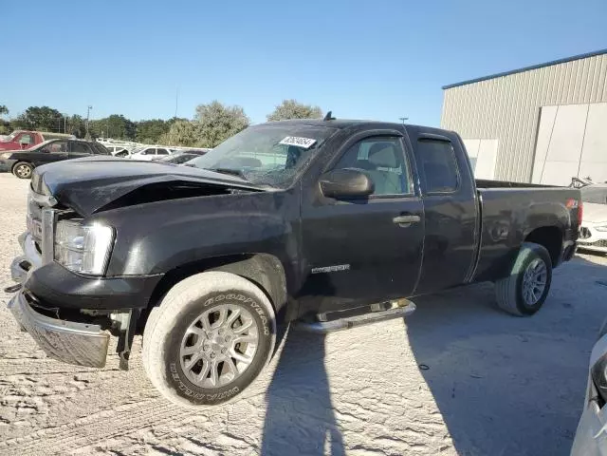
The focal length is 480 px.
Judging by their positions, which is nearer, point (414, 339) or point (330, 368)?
point (330, 368)

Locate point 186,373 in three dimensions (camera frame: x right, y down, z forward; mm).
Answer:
(-717, 891, 2922)

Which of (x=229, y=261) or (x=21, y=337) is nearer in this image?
(x=229, y=261)

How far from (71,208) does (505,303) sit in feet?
14.5

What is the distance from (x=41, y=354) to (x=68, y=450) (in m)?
1.33

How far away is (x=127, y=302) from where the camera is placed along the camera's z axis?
2701 mm

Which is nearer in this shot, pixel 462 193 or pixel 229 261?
pixel 229 261

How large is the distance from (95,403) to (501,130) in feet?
73.4

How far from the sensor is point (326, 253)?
341cm

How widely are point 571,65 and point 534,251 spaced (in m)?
17.1

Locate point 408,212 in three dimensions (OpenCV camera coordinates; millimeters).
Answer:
(843, -126, 3842)

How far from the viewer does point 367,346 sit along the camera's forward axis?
13.9 feet

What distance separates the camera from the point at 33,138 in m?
20.4

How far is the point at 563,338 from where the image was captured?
4695 mm

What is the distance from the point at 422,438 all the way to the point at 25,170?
63.8 ft

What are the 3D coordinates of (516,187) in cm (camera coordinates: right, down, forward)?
(247, -47, 554)

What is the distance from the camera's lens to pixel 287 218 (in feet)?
10.5

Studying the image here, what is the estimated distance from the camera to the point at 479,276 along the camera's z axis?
4.66 meters

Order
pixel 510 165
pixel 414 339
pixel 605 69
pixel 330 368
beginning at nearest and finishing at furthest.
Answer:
pixel 330 368 → pixel 414 339 → pixel 605 69 → pixel 510 165

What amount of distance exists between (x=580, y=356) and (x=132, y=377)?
150 inches

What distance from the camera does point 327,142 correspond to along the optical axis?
3.62 meters

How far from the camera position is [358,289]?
3.66 metres

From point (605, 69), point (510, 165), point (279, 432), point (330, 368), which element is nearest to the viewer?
point (279, 432)
